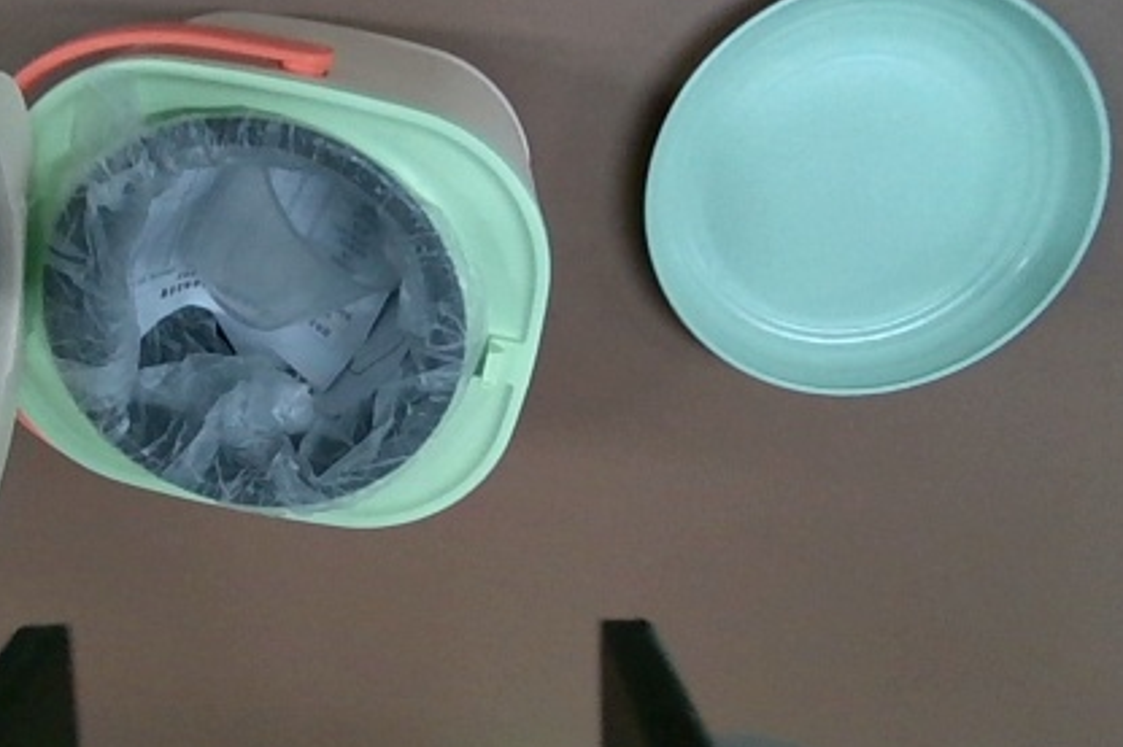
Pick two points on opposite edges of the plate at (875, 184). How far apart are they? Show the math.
Actual span ≈ 20.0 cm
Opposite edges: (649, 182), (1105, 182)
Span in pixels = 1105 − 649 = 456 px
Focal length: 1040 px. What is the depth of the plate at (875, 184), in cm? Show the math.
Depth = focal length × actual span / span in pixels = 1040 × 20.0 / 456 = 45.6 cm
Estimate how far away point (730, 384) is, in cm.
52.7
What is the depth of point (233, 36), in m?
0.34
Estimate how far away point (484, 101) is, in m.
0.40
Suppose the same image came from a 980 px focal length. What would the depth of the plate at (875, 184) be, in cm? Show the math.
Depth = focal length × actual span / span in pixels = 980 × 20.0 / 456 = 43.0 cm
